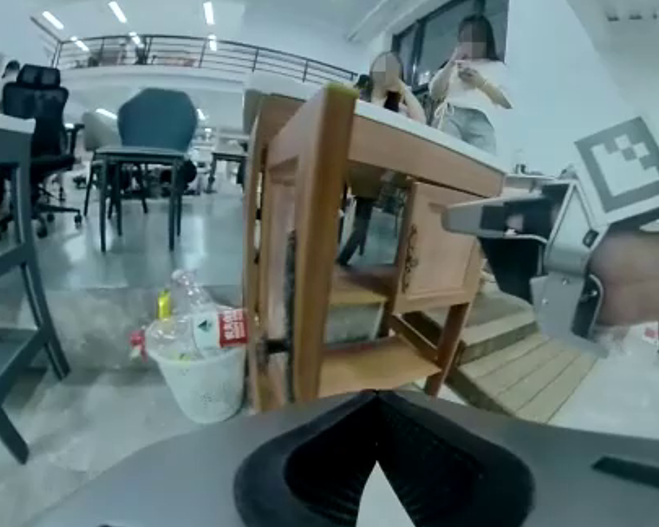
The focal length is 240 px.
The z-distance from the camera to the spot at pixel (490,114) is 94.9 cm.
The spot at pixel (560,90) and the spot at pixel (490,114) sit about 184.0 cm from each other.
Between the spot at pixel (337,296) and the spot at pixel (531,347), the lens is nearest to the spot at pixel (337,296).
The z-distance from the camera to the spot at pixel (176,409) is 58.7 cm.
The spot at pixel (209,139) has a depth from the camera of 512.9 cm.
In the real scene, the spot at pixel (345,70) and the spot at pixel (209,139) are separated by 370.1 cm, point to point.
